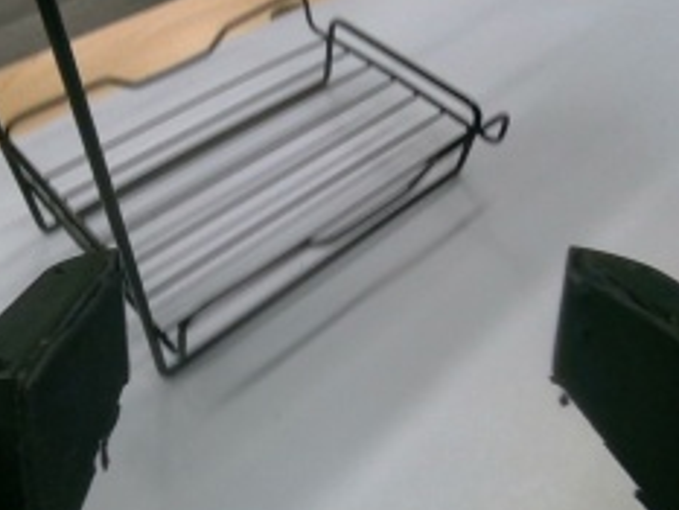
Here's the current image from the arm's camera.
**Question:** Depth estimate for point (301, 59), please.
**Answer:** Maybe 41.1 centimeters.

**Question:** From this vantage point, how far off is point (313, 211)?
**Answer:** The depth is 32.7 centimeters.

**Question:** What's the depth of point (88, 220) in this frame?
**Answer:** That's 30.6 centimeters.

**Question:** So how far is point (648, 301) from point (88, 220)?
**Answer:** Estimated: 27.8 centimeters.

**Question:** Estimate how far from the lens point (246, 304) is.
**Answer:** That's 28.6 centimeters.

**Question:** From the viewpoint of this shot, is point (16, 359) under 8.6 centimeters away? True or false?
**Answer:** True

